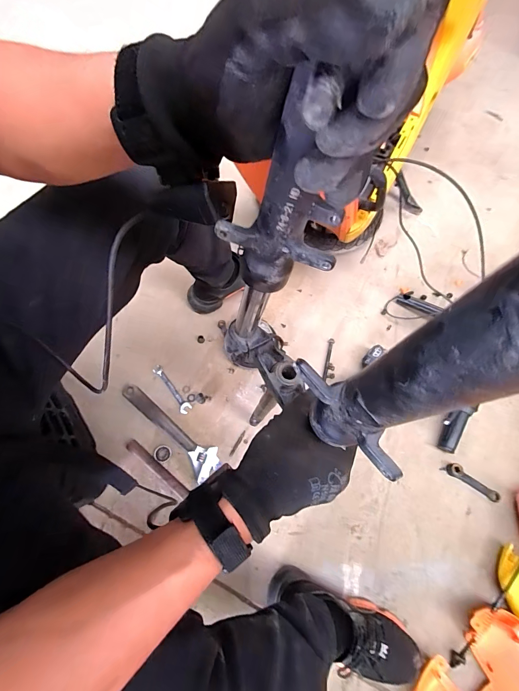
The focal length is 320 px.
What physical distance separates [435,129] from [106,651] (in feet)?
5.495

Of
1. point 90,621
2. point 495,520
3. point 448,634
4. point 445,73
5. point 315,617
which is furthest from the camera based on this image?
point 445,73

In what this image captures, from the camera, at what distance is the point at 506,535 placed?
26.65 inches

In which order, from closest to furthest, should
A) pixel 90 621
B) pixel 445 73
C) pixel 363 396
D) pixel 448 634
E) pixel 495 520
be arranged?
pixel 363 396 → pixel 90 621 → pixel 448 634 → pixel 495 520 → pixel 445 73

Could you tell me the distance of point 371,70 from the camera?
12.8 cm

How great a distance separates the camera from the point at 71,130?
0.216m

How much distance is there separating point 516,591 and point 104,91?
3.145 ft

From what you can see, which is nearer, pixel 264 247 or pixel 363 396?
pixel 363 396

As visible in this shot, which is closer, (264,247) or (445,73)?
(264,247)

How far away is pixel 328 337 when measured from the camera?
82.1 cm

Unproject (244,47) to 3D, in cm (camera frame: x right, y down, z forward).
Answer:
(-0.6, -11.3, 12.1)

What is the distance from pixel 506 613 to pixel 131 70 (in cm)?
95.4

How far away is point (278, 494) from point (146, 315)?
64.8cm

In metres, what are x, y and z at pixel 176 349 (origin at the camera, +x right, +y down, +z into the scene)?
(-0.199, 0.009, 0.768)

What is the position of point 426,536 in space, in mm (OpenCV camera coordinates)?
(351, 401, 669)

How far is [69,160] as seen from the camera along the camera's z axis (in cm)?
23.9

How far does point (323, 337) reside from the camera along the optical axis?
0.818 metres

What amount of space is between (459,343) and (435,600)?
31.25 inches

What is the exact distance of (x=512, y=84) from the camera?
4.550 ft

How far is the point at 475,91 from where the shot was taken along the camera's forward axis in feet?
4.495

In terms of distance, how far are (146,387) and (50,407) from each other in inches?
7.61

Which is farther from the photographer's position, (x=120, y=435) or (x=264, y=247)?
(x=120, y=435)

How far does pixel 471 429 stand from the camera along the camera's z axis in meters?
0.774
